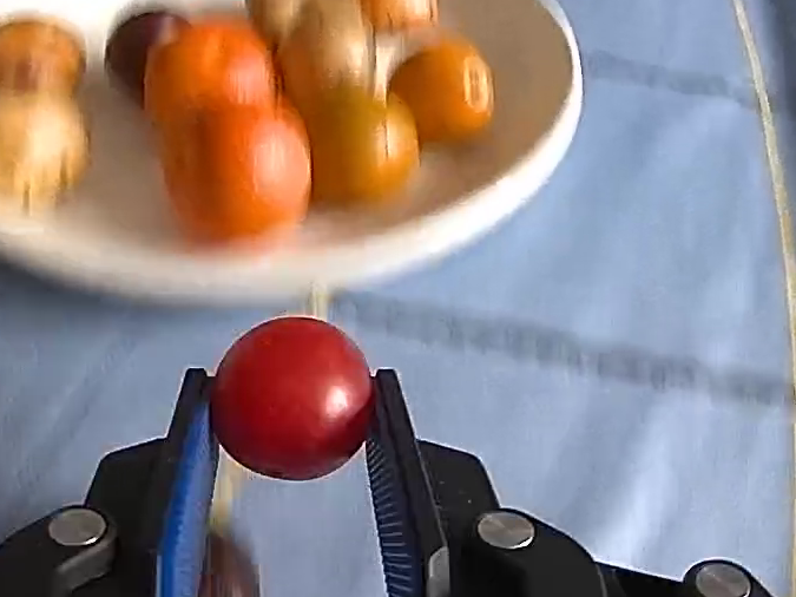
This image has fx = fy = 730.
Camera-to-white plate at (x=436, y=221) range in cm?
It's roughly 19.1 cm from the lens.
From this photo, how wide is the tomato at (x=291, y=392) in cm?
Probably around 2.6 cm.
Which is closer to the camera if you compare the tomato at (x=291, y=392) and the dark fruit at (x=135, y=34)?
The tomato, I think.
